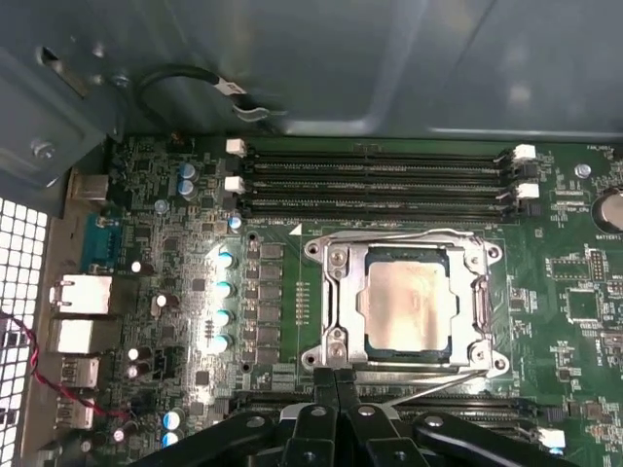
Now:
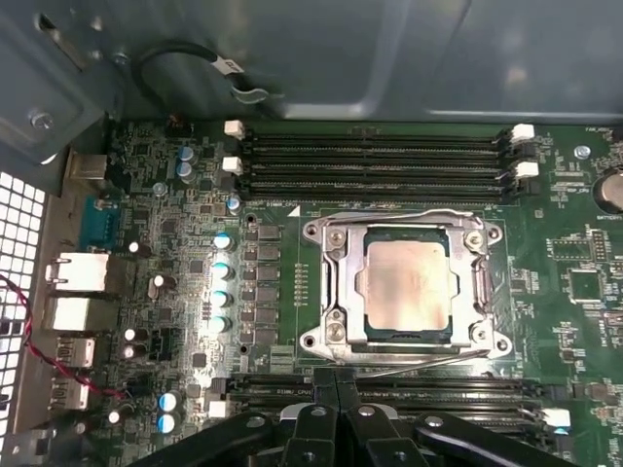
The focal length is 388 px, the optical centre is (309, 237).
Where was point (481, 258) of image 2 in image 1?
[480, 278]
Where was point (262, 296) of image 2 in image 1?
[264, 314]
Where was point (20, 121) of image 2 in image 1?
[23, 151]
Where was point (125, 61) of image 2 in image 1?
[126, 84]
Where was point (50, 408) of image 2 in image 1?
[55, 427]
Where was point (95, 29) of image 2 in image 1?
[97, 56]
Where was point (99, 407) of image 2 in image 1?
[104, 424]
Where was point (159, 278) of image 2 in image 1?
[161, 298]
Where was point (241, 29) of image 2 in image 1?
[244, 54]
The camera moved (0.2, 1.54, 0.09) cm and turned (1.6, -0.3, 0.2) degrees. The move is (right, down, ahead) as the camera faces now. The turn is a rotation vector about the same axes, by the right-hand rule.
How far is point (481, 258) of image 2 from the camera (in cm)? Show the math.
Same point in image 1: (480, 278)
Lens distortion: small
With the camera's turn undone = (480, 278) rotated by (-1.6, 0.3, -0.2) degrees = (483, 288)
Parallax in y = 288 - 258 = 30 px
Pixels from centre = 288 - 237 = 51 px
Depth = (focal length * move down - pixels from centre * move ahead) / parallax = (388 * 1.54 - 51 * 0.09) / 30 = (597.52 - 4.59) / 30 = 592.93 / 30 = 19.8 cm
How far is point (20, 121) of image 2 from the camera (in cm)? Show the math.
Same point in image 1: (23, 151)
Lens distortion: small
With the camera's turn undone = (23, 151) rotated by (-1.6, 0.3, -0.2) degrees = (27, 164)
Parallax in y = 164 - 121 = 43 px
Pixels from centre = 164 - 237 = -73 px
Depth = (focal length * move down - pixels from centre * move ahead) / parallax = (388 * 1.54 - (-73) * 0.09) / 43 = (597.52 - (-6.57)) / 43 = 604.09 / 43 = 14.0 cm
